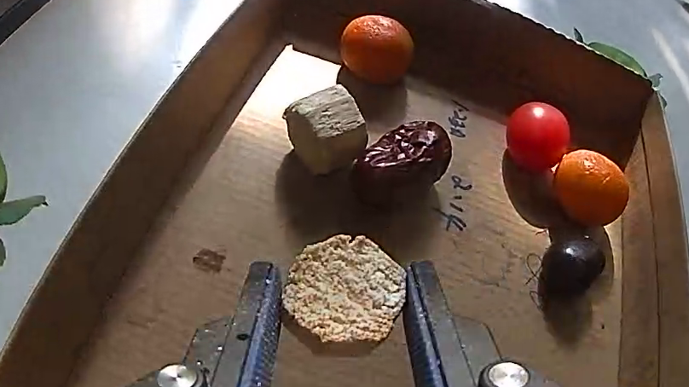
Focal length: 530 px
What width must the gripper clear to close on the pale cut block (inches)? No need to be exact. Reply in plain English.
I'd estimate 1 inch.
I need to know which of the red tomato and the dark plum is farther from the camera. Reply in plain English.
The more distant is the red tomato.
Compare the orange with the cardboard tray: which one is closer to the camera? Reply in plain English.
The nearer one is the cardboard tray.
